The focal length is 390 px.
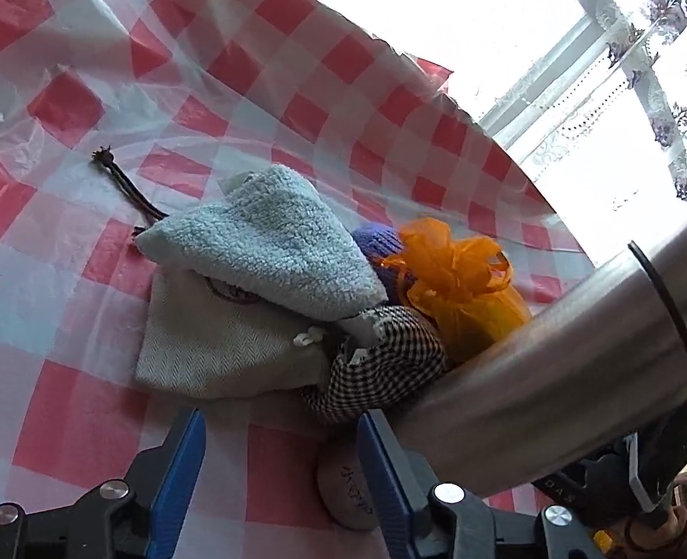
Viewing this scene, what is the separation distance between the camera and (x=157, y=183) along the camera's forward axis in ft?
0.86

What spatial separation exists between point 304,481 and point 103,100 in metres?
0.32

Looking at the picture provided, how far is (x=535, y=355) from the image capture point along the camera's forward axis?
126 millimetres

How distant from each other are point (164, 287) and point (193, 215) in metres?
0.04

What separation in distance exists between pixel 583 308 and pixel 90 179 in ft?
0.95

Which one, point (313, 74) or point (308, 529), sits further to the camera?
point (313, 74)

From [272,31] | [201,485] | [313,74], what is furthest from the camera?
[313,74]

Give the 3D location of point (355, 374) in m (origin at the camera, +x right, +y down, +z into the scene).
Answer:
(0.006, 0.042, 0.169)

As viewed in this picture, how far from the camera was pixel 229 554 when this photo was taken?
138mm

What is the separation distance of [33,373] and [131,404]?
5.1 cm

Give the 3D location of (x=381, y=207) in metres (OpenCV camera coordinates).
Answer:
(0.050, -0.093, 0.494)

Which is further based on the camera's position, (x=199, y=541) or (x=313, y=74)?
(x=313, y=74)

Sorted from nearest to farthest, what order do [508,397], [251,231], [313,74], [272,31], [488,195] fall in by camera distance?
[508,397]
[251,231]
[272,31]
[313,74]
[488,195]

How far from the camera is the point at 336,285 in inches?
7.44

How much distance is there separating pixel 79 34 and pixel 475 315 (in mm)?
324

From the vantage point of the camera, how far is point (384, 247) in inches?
9.54

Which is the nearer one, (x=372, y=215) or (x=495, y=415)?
(x=495, y=415)

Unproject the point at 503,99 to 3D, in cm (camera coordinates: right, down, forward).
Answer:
(31.4, -34.2, 63.6)

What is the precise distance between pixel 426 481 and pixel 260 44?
0.49 m

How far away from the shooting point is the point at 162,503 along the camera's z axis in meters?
0.06

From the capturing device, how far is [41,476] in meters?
0.11

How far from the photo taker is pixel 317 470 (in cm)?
19.6

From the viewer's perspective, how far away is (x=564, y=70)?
56.8 cm
